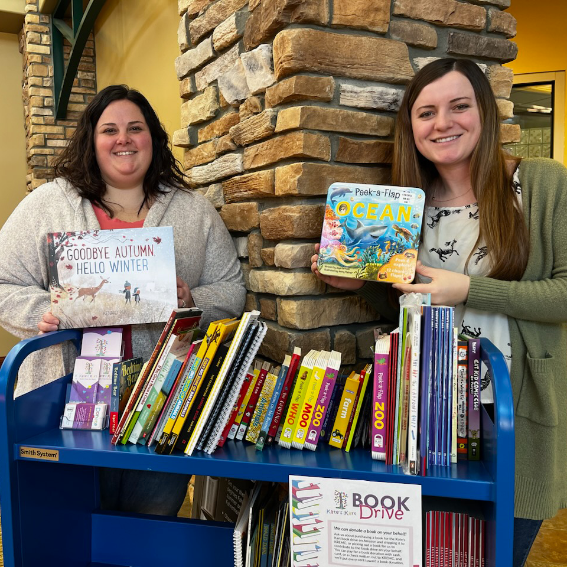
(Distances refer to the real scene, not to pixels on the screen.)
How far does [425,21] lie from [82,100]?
411 cm

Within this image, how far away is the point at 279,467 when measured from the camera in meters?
1.15

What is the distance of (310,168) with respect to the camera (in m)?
1.53

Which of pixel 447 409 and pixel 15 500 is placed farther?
pixel 15 500

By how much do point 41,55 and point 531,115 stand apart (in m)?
4.25

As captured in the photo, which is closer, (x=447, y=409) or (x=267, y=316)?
(x=447, y=409)

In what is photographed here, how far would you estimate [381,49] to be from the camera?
1605 mm

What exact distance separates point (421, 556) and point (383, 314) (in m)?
0.73

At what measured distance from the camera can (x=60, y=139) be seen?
4.86 metres

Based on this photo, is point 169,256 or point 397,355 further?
point 169,256

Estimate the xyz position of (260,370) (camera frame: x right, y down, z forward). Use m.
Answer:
(-0.06, 0.22, 1.35)

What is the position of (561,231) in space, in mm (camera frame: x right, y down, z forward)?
(681, -128, 1295)

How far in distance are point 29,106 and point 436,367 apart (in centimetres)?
500

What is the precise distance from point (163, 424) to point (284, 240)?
0.66 meters

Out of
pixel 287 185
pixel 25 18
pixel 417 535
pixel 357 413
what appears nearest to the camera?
pixel 417 535

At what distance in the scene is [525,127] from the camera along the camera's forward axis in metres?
3.99

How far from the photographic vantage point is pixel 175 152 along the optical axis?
131 inches

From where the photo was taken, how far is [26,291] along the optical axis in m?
1.57

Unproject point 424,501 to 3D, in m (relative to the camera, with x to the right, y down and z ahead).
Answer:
(0.33, 0.51, 1.23)

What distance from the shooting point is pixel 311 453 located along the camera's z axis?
4.04 feet

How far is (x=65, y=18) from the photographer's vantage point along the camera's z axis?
4980 mm

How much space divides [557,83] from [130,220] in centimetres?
353

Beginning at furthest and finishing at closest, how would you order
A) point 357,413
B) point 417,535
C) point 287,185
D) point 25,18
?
point 25,18
point 287,185
point 357,413
point 417,535
